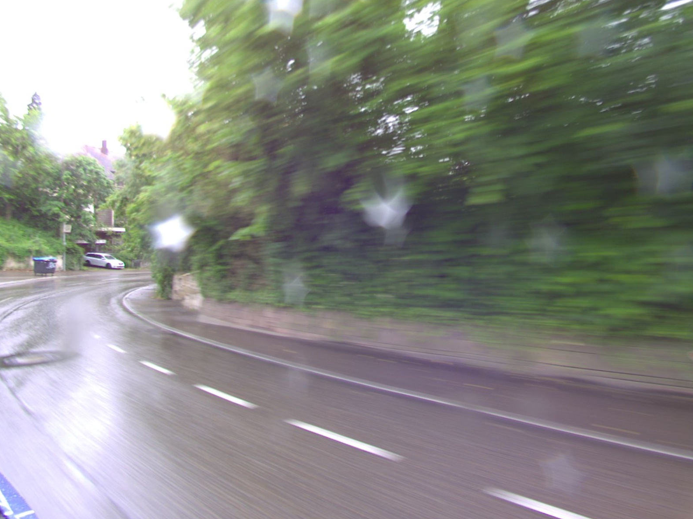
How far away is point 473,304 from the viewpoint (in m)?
6.31

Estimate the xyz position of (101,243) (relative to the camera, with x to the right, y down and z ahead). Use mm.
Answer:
(-27752, -1786, 48661)

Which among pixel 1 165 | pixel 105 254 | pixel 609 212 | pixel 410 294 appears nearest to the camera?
pixel 609 212

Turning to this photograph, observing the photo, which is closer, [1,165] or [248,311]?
[248,311]

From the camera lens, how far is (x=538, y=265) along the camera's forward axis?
5670 millimetres

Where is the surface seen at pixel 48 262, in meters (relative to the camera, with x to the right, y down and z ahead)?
(-22.51, 0.19, 32.42)

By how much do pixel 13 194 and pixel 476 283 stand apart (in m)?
44.6

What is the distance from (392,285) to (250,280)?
4206 millimetres

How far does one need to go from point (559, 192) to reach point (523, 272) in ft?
3.59

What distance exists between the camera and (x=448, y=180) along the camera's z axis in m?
6.04

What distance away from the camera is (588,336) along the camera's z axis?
17.7ft

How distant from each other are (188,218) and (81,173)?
3872cm

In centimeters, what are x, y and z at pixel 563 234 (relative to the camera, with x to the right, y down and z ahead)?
(264, -30, 541)

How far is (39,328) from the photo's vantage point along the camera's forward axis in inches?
402

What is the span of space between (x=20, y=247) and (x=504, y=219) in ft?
133

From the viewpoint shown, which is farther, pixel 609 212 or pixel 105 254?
pixel 105 254

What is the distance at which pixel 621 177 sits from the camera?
4.76 metres

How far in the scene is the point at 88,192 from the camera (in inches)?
1605

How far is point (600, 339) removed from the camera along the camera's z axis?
17.4 ft

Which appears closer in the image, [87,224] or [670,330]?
[670,330]

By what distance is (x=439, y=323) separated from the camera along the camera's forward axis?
6.62m

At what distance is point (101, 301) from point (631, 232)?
18029 mm

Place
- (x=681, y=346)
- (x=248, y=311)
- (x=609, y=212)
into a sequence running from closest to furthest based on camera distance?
(x=681, y=346)
(x=609, y=212)
(x=248, y=311)
